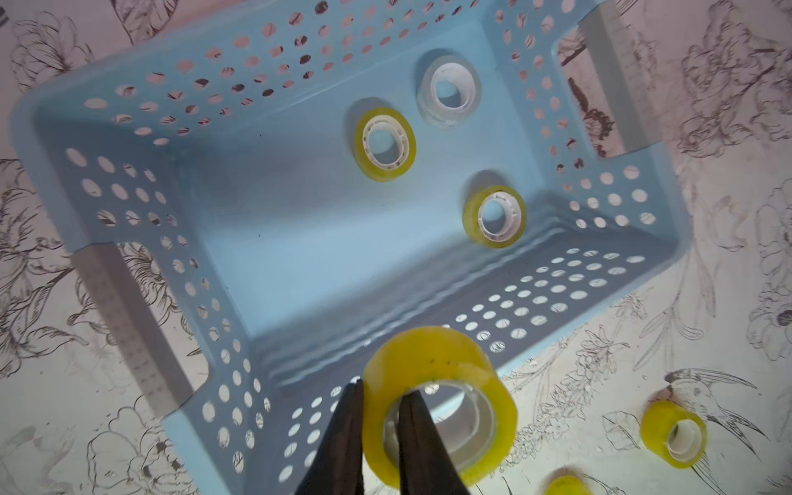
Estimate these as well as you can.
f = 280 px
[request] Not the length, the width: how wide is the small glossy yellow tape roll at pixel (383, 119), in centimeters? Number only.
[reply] 4.5
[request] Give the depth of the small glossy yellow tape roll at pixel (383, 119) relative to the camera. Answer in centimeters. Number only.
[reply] 20.1
